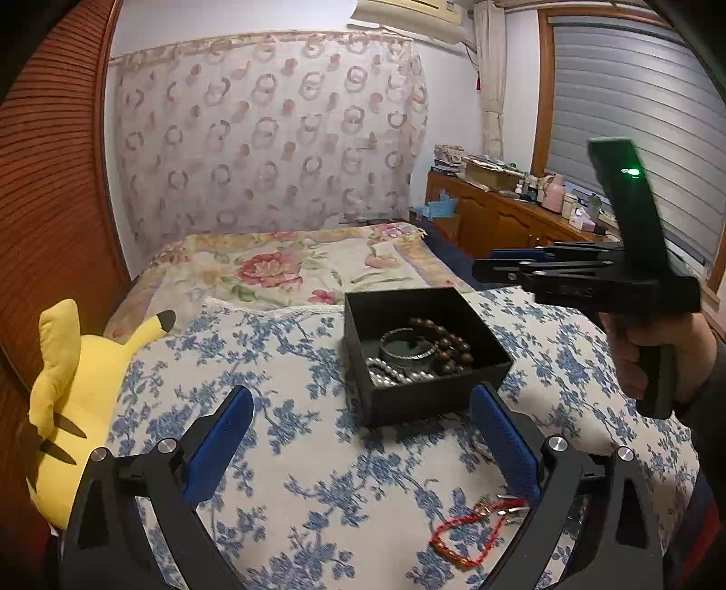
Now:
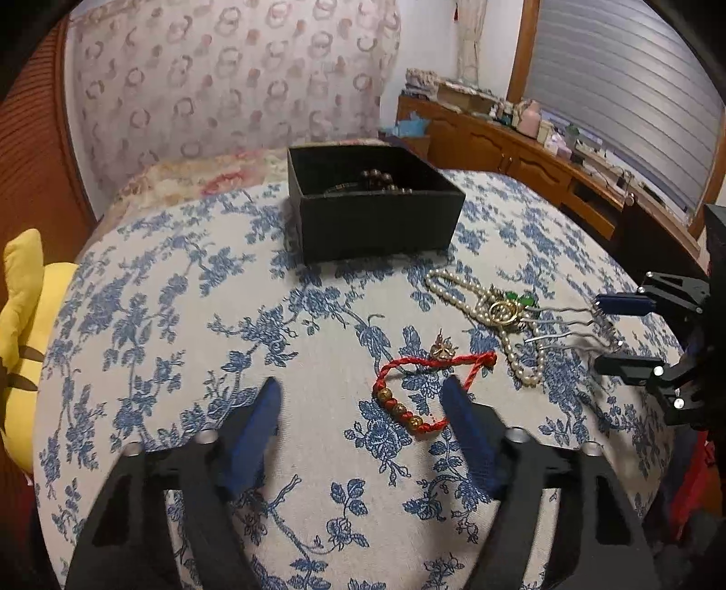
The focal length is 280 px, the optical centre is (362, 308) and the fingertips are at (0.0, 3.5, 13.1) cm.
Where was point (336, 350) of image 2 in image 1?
[399, 512]
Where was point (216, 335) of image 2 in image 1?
[294, 495]
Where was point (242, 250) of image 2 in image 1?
[306, 405]
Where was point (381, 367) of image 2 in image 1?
[435, 527]
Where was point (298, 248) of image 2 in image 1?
[360, 409]
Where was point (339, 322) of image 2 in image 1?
[401, 488]
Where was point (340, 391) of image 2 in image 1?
[402, 545]
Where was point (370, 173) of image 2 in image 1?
[423, 323]
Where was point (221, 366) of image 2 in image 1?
[302, 524]
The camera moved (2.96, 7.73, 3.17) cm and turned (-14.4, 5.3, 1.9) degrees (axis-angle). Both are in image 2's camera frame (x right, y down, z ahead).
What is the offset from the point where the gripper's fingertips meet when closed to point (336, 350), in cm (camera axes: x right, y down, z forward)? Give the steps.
Match in image 1: (399, 512)
Lens distortion: too large to triangulate
Depth by eye ≈ 16.2 cm
Right of the camera = (x − centre x) × depth / focal length = (336 − 362) × 16.2 / 280 = -1.5 cm
Down from the camera = (y − centre y) × depth / focal length = (350 − 308) × 16.2 / 280 = 2.4 cm
From the fingertips = (right, down, depth) − fingertips = (-1.5, 2.4, 16.2) − (0.0, 3.5, 13.1) = (-1.5, -1.1, 3.1) cm
Is that point where the fingertips would close? no
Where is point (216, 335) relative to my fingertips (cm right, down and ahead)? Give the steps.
Match in image 1: (294, 495)
Lens distortion: too large to triangulate
Depth by eye ≈ 16.0 cm
Right of the camera ≈ -9.3 cm
Down from the camera ≈ 1.7 cm
From the fingertips = (right, down, depth) − fingertips = (-9.3, 1.7, 16.0) − (0.0, 3.5, 13.1) = (-9.3, -1.8, 2.9) cm
Is that point where the fingertips would close? no
